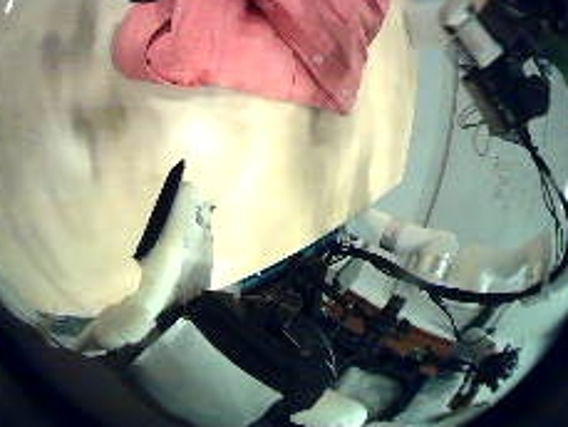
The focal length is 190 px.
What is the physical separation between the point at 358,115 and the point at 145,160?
1.166 feet

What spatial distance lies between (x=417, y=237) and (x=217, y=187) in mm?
472

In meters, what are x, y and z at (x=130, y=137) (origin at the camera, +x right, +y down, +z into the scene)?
(-0.131, -0.050, 0.122)

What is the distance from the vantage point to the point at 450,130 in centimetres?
78.4

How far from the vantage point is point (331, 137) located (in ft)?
0.944

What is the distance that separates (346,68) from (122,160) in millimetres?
248

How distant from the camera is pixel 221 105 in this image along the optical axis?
0.155m

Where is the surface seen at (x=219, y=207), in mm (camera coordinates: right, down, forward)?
(-74, -4, 218)

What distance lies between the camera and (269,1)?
0.074 metres

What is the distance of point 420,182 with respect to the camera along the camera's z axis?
105.3cm

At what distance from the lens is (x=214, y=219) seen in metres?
0.223

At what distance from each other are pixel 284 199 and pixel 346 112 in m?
0.163

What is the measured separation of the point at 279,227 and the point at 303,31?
0.265 meters

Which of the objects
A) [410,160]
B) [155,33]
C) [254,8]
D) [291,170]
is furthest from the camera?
[410,160]

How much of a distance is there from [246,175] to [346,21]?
22.0 centimetres

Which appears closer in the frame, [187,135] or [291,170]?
[187,135]

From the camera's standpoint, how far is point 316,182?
0.316m

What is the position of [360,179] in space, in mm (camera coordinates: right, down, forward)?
(185, -71, 436)

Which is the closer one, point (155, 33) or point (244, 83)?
point (155, 33)

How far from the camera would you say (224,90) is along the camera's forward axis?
14.8 centimetres

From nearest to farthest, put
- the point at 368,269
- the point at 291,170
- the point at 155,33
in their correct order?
the point at 155,33 → the point at 291,170 → the point at 368,269

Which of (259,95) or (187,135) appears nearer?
(187,135)

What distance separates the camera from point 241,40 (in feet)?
0.327
